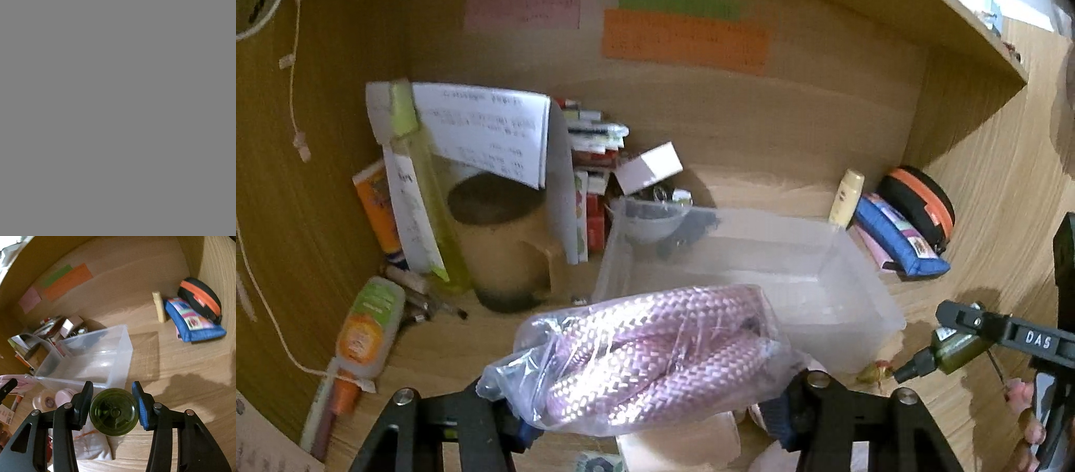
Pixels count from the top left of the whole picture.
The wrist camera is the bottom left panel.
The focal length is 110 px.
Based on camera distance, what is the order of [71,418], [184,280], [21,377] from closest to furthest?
[71,418] < [21,377] < [184,280]

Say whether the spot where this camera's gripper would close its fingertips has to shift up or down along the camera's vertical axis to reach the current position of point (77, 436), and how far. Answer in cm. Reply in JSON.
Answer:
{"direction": "down", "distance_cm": 8.7}

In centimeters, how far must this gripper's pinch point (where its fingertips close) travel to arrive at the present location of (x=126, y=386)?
10.8

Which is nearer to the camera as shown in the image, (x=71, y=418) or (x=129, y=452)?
(x=71, y=418)

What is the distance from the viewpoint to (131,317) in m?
0.40

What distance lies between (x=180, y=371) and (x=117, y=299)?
297mm

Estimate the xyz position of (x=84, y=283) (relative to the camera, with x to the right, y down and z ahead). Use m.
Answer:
(-0.109, -0.241, 0.315)

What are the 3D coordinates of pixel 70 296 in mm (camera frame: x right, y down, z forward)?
(-169, -215, 347)

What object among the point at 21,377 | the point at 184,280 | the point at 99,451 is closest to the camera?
the point at 99,451

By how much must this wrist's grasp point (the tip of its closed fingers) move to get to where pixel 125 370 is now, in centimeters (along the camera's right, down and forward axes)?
(2.3, -0.5, 10.6)

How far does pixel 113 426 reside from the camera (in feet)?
0.26

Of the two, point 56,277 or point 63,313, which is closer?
point 56,277

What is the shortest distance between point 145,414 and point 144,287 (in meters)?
0.36

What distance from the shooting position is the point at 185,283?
21.4 centimetres

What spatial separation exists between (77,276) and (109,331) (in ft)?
0.77

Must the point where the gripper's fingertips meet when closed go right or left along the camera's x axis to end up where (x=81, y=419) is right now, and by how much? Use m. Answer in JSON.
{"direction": "left", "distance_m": 0.019}

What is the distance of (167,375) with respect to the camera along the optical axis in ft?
0.69

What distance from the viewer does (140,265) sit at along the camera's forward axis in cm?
26.1

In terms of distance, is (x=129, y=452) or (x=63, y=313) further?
(x=63, y=313)

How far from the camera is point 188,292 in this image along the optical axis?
0.20m

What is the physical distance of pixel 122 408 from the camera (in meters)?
0.09

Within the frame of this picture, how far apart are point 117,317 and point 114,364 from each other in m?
0.27

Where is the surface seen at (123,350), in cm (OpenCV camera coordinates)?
(1.2, -0.8, 22.8)

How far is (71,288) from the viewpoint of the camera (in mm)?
326

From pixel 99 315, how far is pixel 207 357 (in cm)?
37.0

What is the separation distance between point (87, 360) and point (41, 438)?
0.31 meters

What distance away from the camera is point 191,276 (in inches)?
9.55
